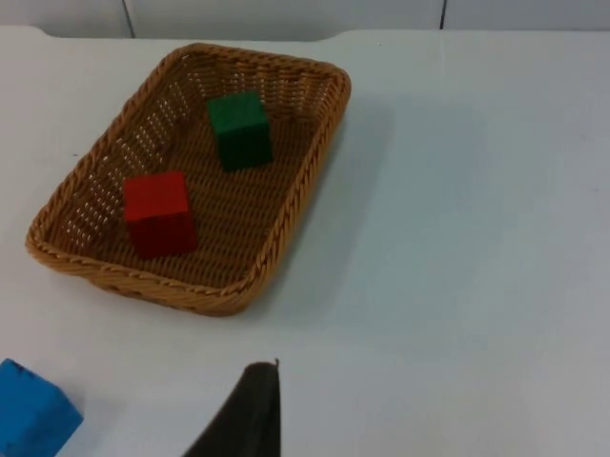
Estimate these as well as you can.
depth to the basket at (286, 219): 44.7 cm
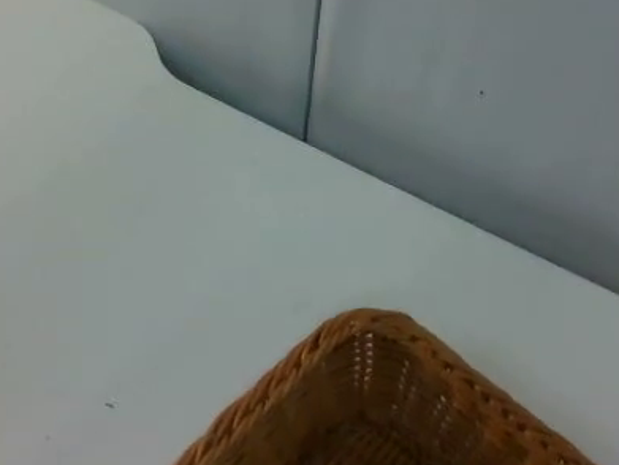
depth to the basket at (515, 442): 47.1 cm
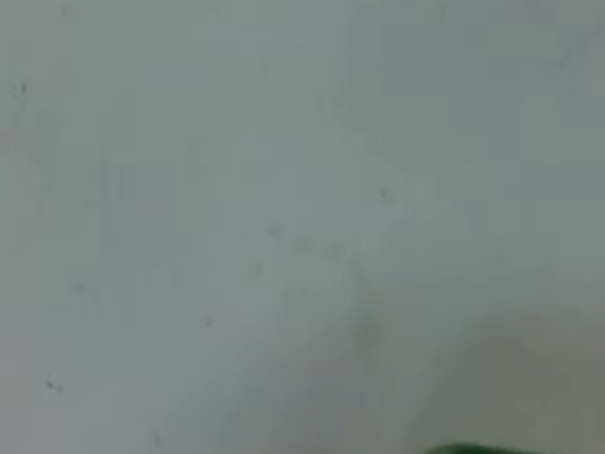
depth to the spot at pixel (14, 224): 16.2 cm
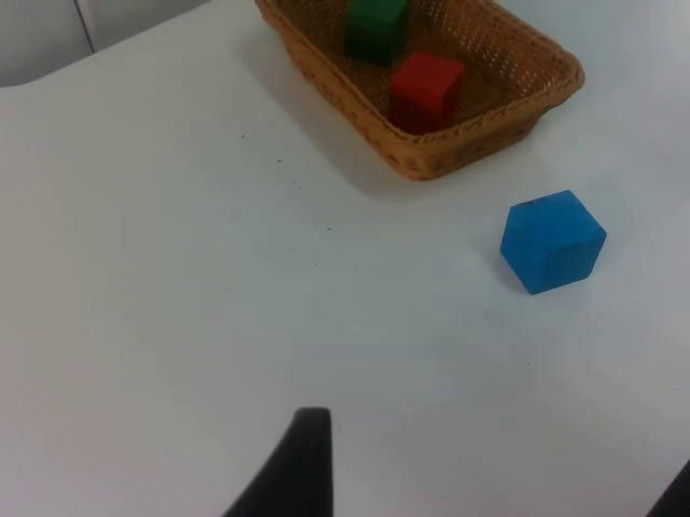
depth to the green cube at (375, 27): 63.2 cm
